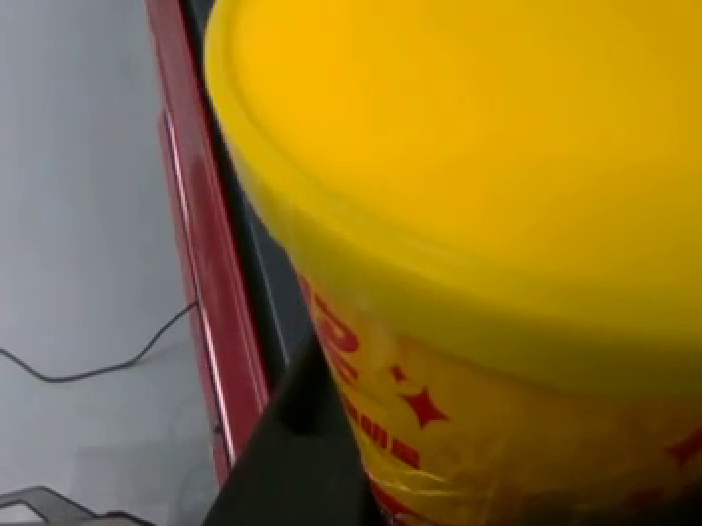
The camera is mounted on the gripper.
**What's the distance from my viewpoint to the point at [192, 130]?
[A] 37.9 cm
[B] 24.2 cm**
[A]

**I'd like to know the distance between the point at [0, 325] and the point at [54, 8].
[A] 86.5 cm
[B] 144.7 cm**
[A]

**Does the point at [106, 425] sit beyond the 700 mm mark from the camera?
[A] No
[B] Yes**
[B]

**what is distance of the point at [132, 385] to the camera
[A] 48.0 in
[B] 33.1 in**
[A]

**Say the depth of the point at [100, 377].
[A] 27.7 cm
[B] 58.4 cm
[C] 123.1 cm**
[C]

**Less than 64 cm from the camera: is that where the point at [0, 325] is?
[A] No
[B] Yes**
[A]

